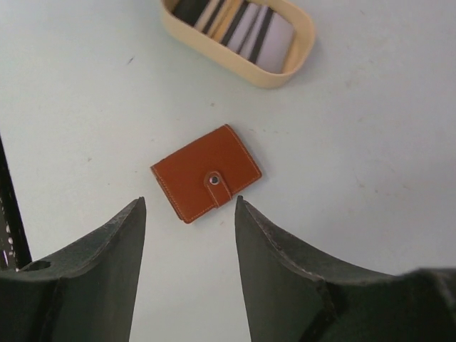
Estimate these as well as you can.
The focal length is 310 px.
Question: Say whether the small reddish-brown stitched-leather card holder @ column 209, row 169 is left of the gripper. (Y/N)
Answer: N

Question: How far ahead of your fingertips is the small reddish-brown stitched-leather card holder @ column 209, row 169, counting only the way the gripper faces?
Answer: roughly 13.5 cm

